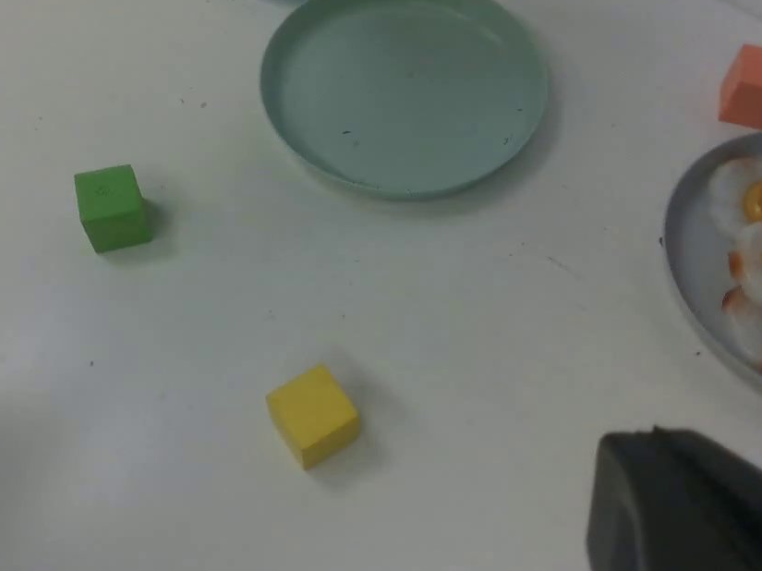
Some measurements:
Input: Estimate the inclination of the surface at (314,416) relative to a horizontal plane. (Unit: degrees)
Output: 5°.
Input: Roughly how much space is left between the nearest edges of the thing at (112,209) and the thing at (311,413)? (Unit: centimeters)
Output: 14 cm.
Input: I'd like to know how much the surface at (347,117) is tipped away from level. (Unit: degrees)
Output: 0°.
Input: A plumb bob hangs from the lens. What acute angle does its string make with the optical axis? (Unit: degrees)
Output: 29°.
